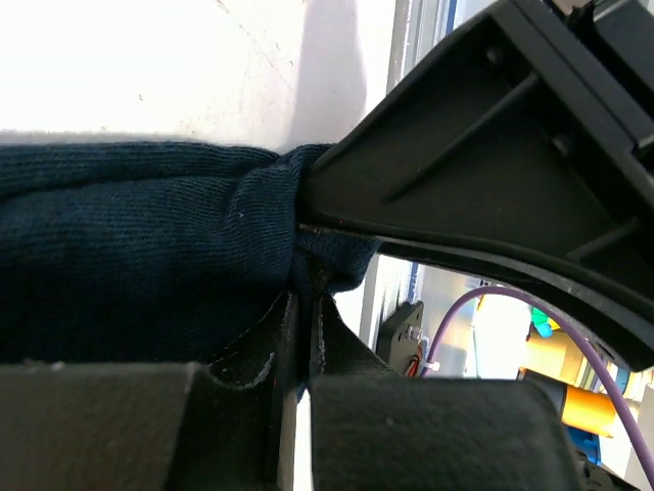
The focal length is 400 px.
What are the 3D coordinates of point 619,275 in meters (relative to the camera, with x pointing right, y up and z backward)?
(0.066, -0.006, -0.088)

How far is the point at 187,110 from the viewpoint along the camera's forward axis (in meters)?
0.097

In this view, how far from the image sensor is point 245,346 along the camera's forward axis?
0.294 ft

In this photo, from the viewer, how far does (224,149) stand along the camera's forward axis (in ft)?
0.353

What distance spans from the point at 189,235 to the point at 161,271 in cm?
1.0

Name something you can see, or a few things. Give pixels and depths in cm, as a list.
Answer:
- navy sock [132, 256]: 8.2 cm

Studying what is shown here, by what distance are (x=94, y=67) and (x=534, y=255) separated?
0.330 feet

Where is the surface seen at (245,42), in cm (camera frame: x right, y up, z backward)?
(-2.2, 5.6, -10.9)

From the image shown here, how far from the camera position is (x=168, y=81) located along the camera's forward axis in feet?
0.297

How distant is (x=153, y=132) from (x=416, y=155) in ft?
0.226

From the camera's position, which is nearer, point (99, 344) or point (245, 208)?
point (99, 344)

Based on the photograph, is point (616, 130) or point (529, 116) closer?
point (616, 130)

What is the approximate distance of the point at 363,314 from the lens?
9.25 inches

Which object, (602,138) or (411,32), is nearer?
(602,138)

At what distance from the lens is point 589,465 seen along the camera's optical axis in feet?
0.800

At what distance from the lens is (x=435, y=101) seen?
114mm

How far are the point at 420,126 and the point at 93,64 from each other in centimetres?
8.2

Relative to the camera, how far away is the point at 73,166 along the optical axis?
0.074 meters
